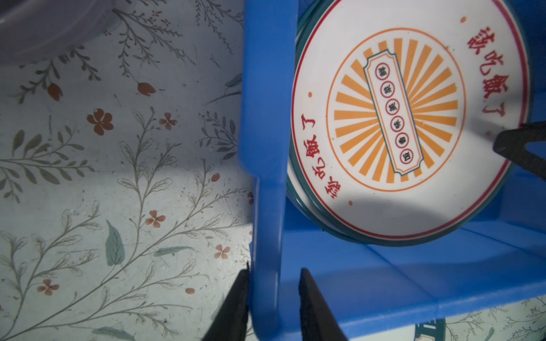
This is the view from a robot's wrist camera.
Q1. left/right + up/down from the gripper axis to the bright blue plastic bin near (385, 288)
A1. 7.1 cm to the right; 2.8 cm down

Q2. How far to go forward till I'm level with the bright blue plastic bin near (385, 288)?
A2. around 1.4 cm

